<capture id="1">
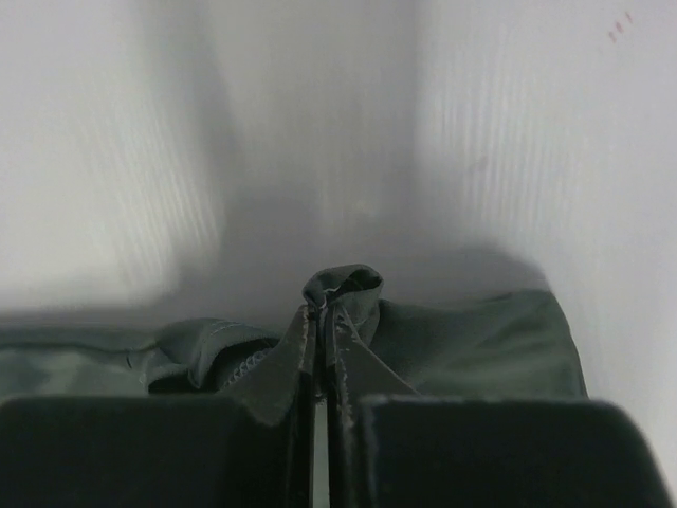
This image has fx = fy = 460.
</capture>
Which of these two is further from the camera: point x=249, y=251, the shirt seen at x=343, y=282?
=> Point x=249, y=251.
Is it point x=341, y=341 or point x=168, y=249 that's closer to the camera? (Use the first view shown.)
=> Point x=341, y=341.
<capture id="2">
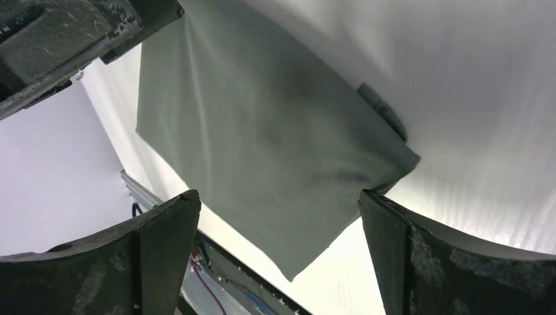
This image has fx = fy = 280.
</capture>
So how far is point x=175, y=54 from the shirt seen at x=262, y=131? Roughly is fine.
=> ~103 mm.
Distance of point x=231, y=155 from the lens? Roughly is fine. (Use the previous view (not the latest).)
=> ~174 mm.
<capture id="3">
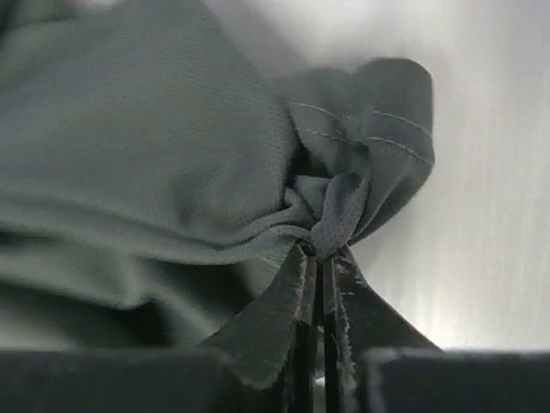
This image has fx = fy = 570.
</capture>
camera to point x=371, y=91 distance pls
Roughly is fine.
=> ~162 mm.
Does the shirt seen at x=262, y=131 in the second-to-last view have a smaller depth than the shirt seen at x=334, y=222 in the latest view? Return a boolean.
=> False
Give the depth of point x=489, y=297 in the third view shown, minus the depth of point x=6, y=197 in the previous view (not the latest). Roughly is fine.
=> -426 mm.
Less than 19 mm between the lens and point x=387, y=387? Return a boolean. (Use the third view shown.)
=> False
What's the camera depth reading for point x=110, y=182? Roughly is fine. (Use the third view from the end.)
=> ~178 mm.
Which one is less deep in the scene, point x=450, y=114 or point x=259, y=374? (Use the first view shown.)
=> Point x=259, y=374.
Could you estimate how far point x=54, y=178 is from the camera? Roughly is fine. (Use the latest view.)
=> ~164 mm.
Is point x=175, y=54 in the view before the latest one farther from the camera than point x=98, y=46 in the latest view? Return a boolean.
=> True
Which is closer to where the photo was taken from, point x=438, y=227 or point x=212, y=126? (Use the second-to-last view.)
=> Point x=438, y=227.
